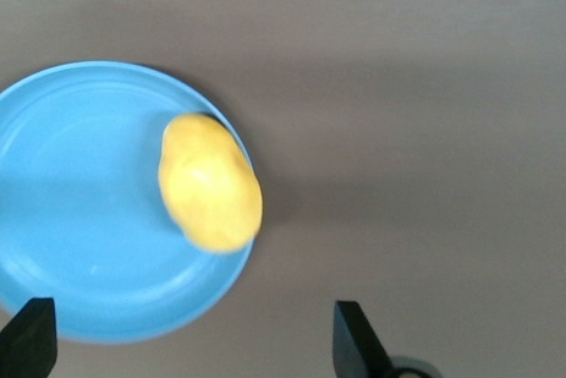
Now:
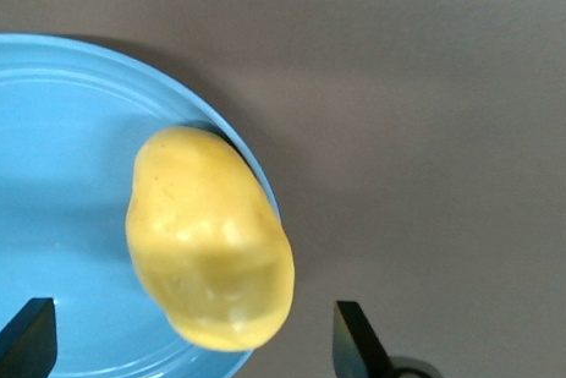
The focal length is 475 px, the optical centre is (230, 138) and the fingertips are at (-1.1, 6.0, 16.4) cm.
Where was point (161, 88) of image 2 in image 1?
[179, 92]
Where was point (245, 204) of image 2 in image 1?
[228, 152]
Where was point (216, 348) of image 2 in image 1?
[217, 248]
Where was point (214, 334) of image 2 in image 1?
[215, 238]
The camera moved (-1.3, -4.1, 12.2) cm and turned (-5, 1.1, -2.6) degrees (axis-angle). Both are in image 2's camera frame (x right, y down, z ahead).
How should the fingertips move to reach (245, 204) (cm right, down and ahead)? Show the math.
Match in image 1: (228, 152)
Lens distortion: small
With the camera's turn undone = (228, 152) rotated by (5, -1.1, 2.6) degrees = (219, 110)
Disparity in y = 110 - 204 = -94 px
Pixels from centre = 110 - 138 = -28 px
Depth = (focal length * move down - pixels from centre * move ahead) / disparity = (475 * (-4.1) - (-28) * 12.2) / (-94) = (-1947.5 - (-341.6)) / (-94) = -1605.9 / (-94) = 17.1 cm
Right of the camera = (x - centre x) * depth / focal length = (245 - 230) * 17.1 / 475 = 0.5 cm
Down from the camera = (y - centre y) * depth / focal length = (204 - 138) * 17.1 / 475 = 2.4 cm
Offset = (right, down, depth) - fingertips = (0.5, 2.4, 17.1) - (-1.1, 6.0, 16.4) = (1.6, -3.6, 0.7) cm
Is that point where the fingertips would close? no
